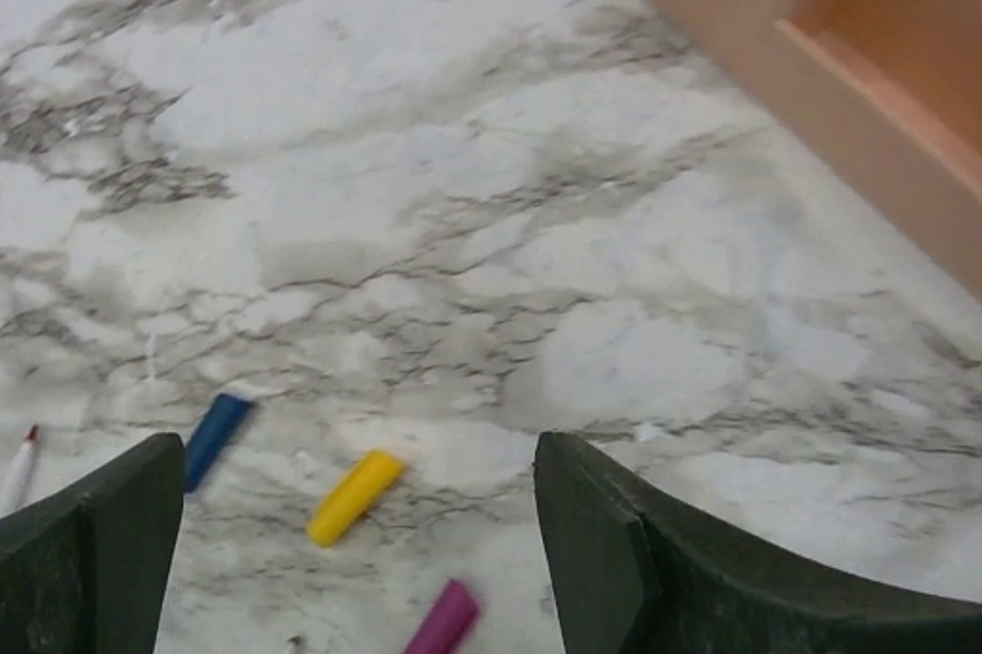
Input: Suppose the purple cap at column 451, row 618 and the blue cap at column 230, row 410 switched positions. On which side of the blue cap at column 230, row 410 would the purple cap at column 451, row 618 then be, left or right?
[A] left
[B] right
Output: A
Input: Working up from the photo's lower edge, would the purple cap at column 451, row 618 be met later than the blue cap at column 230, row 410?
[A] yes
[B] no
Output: B
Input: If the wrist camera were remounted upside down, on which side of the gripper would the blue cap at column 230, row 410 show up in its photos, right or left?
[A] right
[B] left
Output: A
